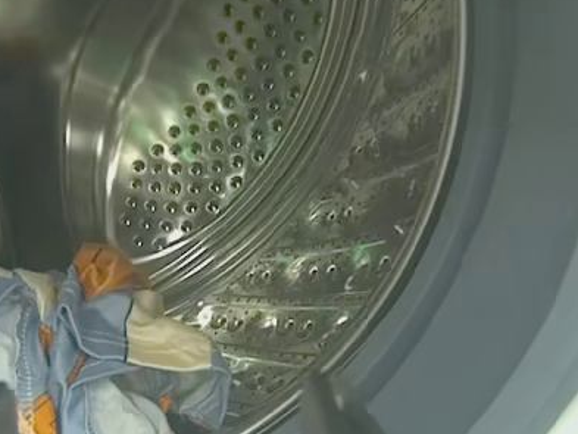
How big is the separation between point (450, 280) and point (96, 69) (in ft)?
1.08

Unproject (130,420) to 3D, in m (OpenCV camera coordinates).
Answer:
(-0.064, 0.084, 0.281)

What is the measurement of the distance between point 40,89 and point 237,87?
0.445 ft

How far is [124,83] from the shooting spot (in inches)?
19.13

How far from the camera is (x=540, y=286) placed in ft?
0.65

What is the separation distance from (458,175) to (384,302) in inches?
2.29

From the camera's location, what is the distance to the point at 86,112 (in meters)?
0.48

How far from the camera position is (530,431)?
8.47 inches

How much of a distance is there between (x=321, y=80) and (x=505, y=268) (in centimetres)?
33.4

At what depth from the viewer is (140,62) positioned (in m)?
0.48

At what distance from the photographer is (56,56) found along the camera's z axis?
0.47 meters

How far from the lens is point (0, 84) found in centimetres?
46.0

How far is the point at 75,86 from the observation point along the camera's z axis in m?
0.47

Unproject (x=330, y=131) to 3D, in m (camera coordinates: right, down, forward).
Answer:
(0.029, -0.058, 0.525)

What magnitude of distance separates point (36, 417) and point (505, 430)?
6.86 inches

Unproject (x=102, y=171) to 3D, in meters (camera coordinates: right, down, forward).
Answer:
(-0.131, -0.032, 0.503)

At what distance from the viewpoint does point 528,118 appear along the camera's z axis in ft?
0.63
